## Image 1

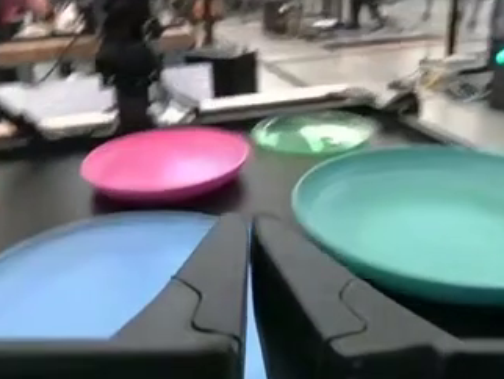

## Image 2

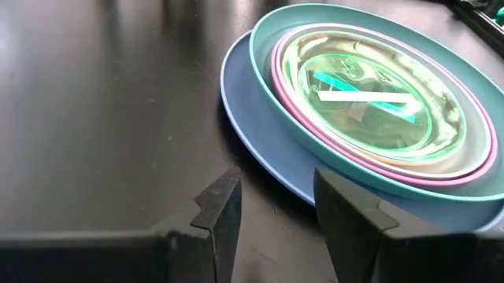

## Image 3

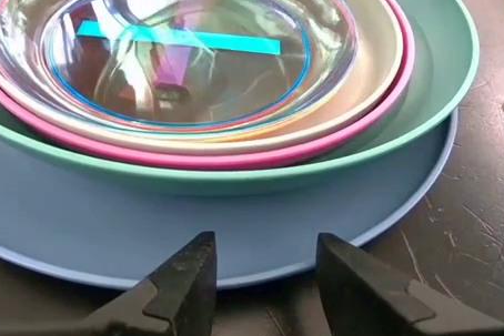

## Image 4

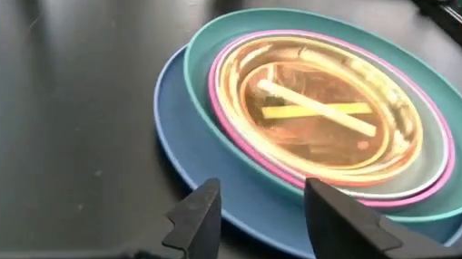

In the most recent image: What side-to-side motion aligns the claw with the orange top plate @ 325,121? Right by 6.4 cm
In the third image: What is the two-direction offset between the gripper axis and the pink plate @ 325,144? Right by 2.2 cm / up by 2.9 cm
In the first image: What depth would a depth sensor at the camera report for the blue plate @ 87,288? About 40.7 cm
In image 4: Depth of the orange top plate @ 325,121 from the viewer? About 23.9 cm
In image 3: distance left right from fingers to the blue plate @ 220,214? Left by 1.5 cm
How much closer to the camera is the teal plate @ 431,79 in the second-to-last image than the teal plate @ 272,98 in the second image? 3.0 cm
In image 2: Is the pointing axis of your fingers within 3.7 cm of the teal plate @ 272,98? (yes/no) Yes
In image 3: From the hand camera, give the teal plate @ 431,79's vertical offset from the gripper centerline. Up by 4.9 cm
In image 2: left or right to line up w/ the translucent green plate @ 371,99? Right
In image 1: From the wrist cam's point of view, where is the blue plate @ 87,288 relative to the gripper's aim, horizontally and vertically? Left by 9.8 cm / down by 18.2 cm
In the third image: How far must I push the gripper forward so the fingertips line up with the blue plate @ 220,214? About 3.4 cm
